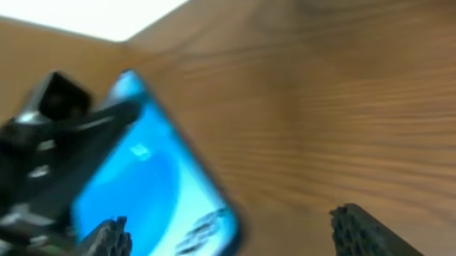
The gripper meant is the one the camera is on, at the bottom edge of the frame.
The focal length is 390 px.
Input: Measure the sideways offset of the phone at <152, 187> from the jaws.
Output: 3.0 centimeters to the left
Input: How far must you still advance to be level with the phone at <152, 187>?
Output: 7.1 centimeters
